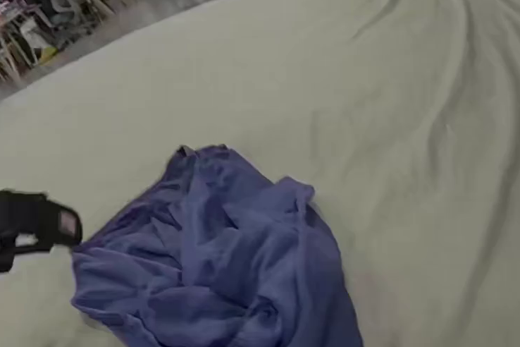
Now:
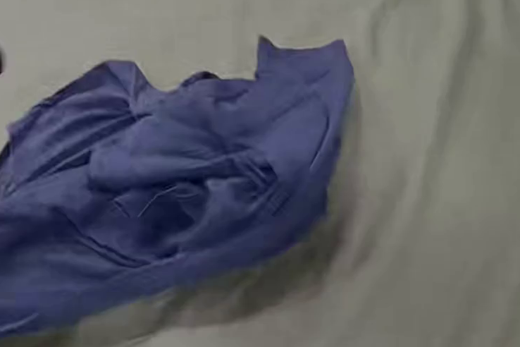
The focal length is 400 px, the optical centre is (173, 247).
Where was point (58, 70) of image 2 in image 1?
[140, 167]
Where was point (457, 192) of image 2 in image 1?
[500, 301]
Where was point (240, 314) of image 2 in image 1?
out of view
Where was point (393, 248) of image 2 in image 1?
out of view
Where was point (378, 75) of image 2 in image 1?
[434, 189]
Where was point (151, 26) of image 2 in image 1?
[228, 131]
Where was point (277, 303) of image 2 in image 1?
out of view
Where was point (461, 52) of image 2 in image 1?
[508, 161]
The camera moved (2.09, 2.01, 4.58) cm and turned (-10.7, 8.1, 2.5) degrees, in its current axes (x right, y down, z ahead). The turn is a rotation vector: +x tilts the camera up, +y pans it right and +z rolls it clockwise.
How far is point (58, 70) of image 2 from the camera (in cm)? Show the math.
In image 1: (140, 167)
Lens distortion: too large to triangulate
Estimated depth ~ 49.5 cm
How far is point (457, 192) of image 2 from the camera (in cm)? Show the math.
In image 1: (500, 301)
Lens distortion: too large to triangulate
Estimated depth ~ 22.3 cm
